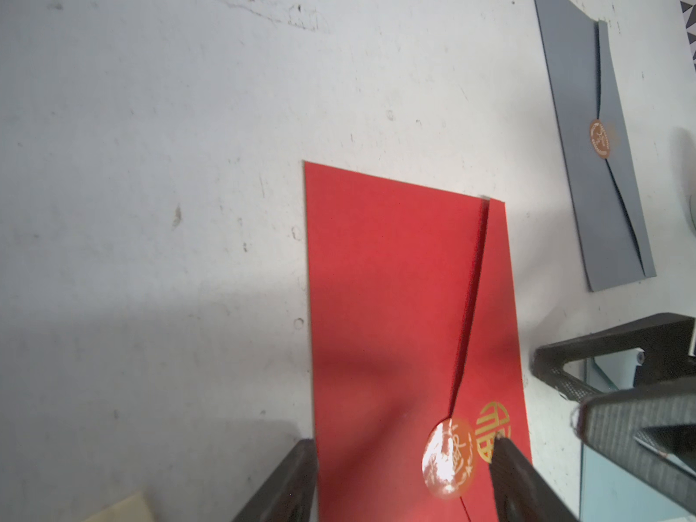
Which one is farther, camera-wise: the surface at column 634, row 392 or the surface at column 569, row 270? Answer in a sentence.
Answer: Comparing the surface at column 569, row 270 and the surface at column 634, row 392, the more distant object is the surface at column 569, row 270.
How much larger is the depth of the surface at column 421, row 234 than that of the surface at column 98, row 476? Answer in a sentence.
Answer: Along the optical axis, the surface at column 421, row 234 is offset behind the surface at column 98, row 476 by 53 mm.
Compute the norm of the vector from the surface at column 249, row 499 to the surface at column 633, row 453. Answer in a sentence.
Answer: The surface at column 249, row 499 and the surface at column 633, row 453 are 127 mm apart.
